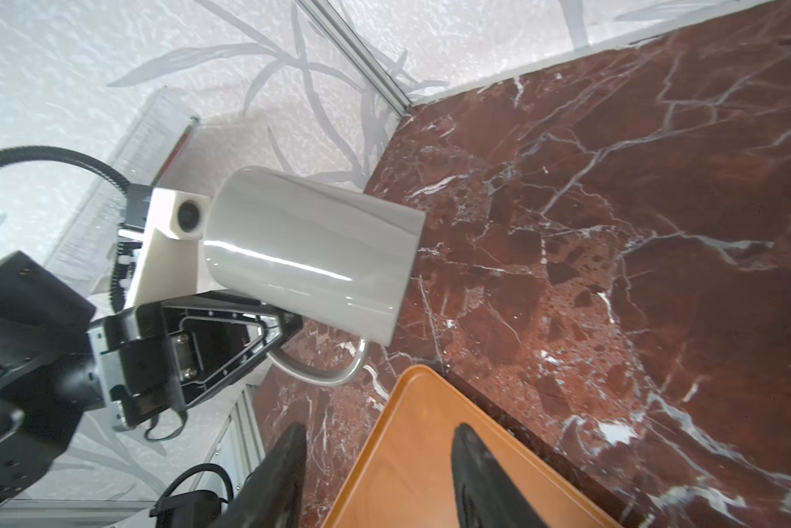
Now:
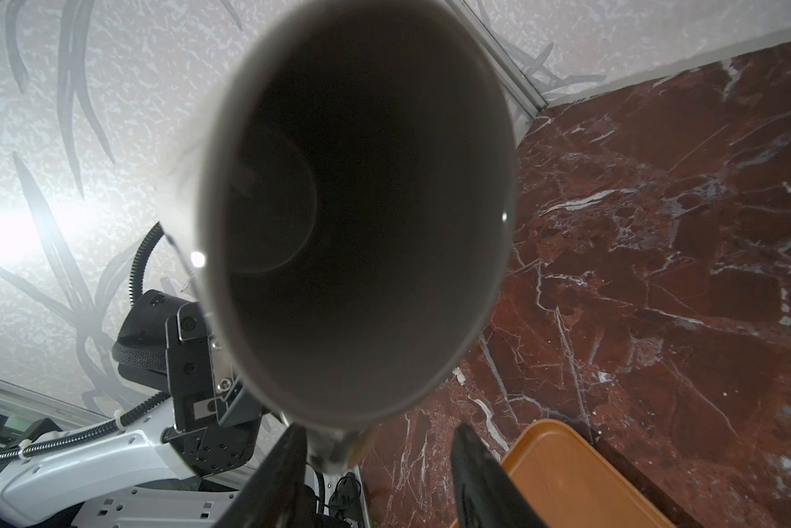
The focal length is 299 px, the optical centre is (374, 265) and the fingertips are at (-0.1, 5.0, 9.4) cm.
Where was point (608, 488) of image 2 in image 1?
[453, 405]
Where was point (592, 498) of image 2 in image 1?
[444, 416]
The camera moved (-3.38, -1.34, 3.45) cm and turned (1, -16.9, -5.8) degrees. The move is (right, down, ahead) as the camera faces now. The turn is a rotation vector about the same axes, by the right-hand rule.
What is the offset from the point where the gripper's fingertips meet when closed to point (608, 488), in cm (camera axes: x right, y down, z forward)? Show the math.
Match in image 1: (453, 405)
Lens distortion: small
Without the rotation = (453, 405) rotated by (-1, 16.9, 5.8) degrees = (542, 443)
Disparity in x = 542 - 608 = -66 px
Pixels from centre = 542 - 374 = 168 px
Depth = (focal length × move right - pixels from centre × move ahead) / disparity = (299 × (-3.38) - 168 × 3.45) / (-66) = (-1010.62 - 579.6) / (-66) = -1590.22 / (-66) = 24.1 cm
Right of the camera ≈ 19.0 cm
Down from the camera ≈ 16.8 cm
Offset = (right, down, depth) - fingertips = (19.0, 16.8, 24.1) - (-0.1, 5.0, 9.4) = (19.1, 11.8, 14.7) cm
Would closing now pinch that exact spot? no
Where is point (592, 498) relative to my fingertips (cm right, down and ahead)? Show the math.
Match in image 1: (444, 416)
Lens distortion: small
Without the rotation = (444, 416) rotated by (-1, 16.9, 5.8) degrees = (529, 453)
Disparity in x = 529 - 592 = -63 px
Pixels from centre = 529 - 374 = 155 px
Depth = (focal length × move right - pixels from centre × move ahead) / disparity = (299 × (-3.38) - 155 × 3.45) / (-63) = (-1010.62 - 534.75) / (-63) = -1545.37 / (-63) = 24.5 cm
Right of the camera ≈ 18.0 cm
Down from the camera ≈ 17.9 cm
Offset = (right, down, depth) - fingertips = (18.0, 17.9, 24.5) - (-0.1, 5.0, 9.4) = (18.1, 12.9, 15.1) cm
Would closing now pinch that exact spot? no
